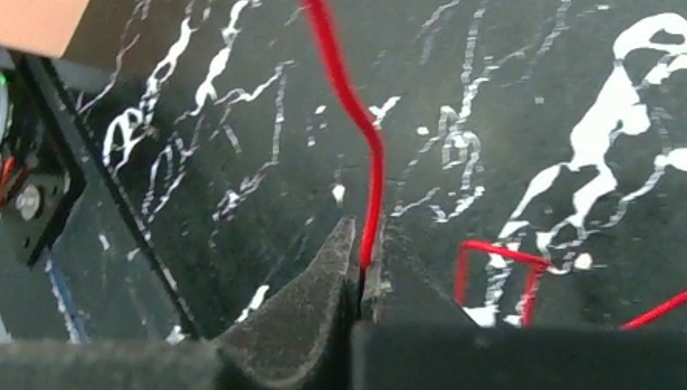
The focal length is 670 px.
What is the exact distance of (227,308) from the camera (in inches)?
11.51

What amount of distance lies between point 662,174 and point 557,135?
0.034m

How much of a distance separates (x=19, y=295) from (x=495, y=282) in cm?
31.6

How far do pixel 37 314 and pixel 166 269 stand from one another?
0.121m

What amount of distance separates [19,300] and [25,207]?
56 mm

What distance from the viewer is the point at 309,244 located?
0.865 feet

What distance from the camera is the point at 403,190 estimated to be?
0.776 ft

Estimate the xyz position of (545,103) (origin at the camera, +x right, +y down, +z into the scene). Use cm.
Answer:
(6.3, -2.8, 20.3)

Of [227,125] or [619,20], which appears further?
[227,125]

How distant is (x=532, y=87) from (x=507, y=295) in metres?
0.065

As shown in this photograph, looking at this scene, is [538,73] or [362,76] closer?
[538,73]

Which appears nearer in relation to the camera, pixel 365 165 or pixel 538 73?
pixel 538 73

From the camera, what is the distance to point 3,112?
1.367 ft

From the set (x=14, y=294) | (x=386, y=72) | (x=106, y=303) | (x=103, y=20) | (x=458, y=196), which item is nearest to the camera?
(x=458, y=196)

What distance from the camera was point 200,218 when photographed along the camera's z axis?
310mm

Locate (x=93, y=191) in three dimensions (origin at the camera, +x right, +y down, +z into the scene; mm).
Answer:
(-134, -2, 378)

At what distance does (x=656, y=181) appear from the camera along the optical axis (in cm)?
17.9

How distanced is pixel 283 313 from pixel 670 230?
0.128 metres

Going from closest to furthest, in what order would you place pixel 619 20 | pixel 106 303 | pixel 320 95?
pixel 619 20 → pixel 320 95 → pixel 106 303

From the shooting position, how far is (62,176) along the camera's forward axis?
0.386 meters

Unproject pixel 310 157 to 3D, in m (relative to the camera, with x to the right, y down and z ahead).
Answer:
(-0.012, -0.015, 0.268)

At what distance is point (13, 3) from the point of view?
373mm

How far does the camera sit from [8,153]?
423mm
